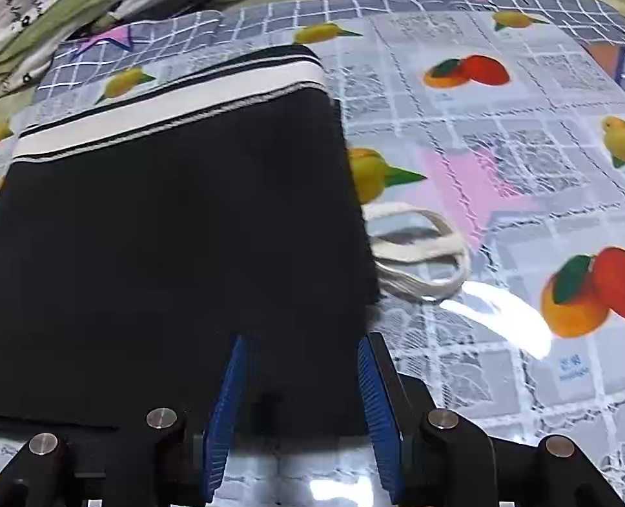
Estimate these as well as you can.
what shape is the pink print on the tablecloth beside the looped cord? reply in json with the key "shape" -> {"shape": "star"}
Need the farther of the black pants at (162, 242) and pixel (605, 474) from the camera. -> The more distant is the black pants at (162, 242).
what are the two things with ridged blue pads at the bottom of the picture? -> they're the fingers of the gripper.
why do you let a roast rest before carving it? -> so it keeps its juices
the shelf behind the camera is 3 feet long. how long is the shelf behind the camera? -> 3 feet
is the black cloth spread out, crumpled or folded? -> neatly folded
